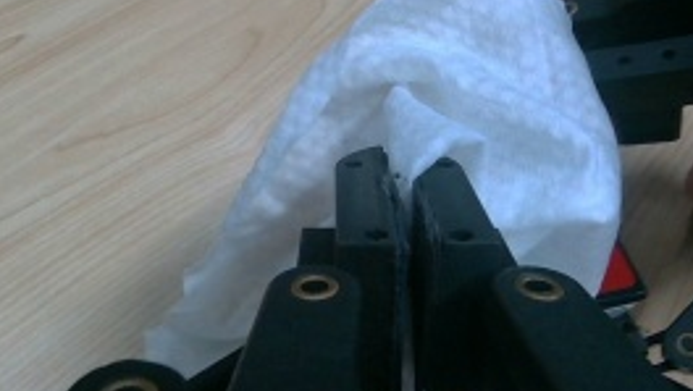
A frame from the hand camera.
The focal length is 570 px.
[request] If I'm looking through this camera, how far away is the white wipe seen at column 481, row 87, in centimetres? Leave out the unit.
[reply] 10.6
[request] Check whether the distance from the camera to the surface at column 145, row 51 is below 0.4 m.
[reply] Yes.
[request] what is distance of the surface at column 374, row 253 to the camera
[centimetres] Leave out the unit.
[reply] 7.9
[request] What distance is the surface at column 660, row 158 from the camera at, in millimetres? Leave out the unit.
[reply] 245
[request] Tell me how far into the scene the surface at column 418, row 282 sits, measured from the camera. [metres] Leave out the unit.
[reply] 0.086
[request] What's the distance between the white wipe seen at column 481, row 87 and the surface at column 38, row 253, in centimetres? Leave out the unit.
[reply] 14.6
